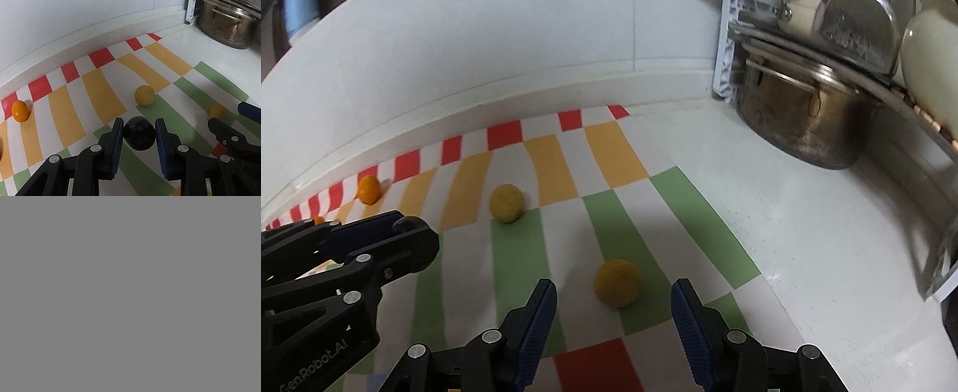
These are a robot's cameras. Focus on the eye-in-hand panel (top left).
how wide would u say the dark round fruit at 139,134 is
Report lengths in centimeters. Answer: 2.9cm.
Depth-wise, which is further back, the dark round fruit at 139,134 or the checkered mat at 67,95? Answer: The checkered mat.
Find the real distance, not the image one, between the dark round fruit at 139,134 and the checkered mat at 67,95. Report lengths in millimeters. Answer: 154mm.
